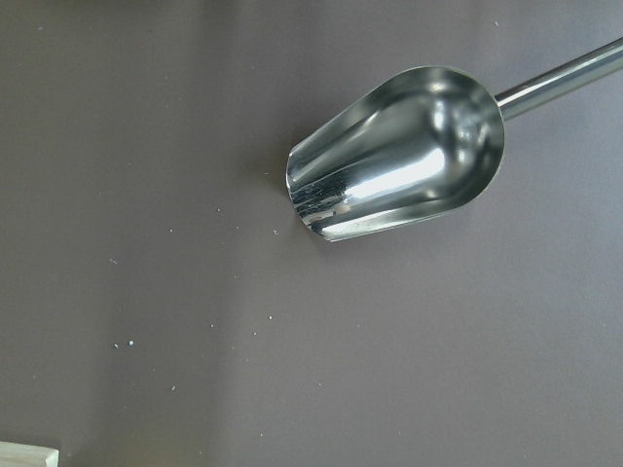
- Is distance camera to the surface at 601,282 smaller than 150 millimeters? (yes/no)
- No.
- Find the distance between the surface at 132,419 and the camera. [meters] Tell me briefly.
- From the viewpoint of this photo, the surface at 132,419 is 0.333 meters away.
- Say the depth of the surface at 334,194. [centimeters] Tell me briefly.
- The depth of the surface at 334,194 is 32.3 centimeters.
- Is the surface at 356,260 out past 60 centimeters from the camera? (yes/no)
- No.
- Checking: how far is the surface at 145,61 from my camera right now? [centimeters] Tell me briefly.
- The surface at 145,61 lies at roughly 32.8 centimeters from the camera.
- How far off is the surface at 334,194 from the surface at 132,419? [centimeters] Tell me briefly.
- The 3D distance between the surface at 132,419 and the surface at 334,194 comes to 22.4 centimeters.
